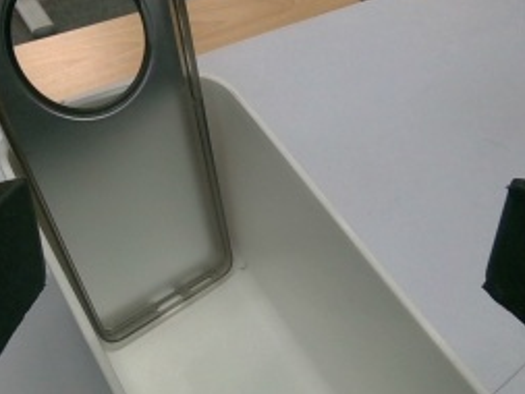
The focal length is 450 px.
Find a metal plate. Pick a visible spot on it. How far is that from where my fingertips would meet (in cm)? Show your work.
Where the fingertips would meet: at (256, 213), depth ≈ 10.8 cm
Metal plate: at (117, 191), depth ≈ 19.2 cm
Ahead = object depth − fingertip depth = 19.2 − 10.8 = 8.4 cm
Right of the fingertips ≈ -5.6 cm
Down from the fingertips ≈ -1.3 cm
Total distance = √(ahead² + right² + down²) = √(8.4² + (-5.6)² + (-1.3)²) = 10.2 cm
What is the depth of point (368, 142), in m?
0.32
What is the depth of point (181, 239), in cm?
22.5
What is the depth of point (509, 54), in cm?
40.0
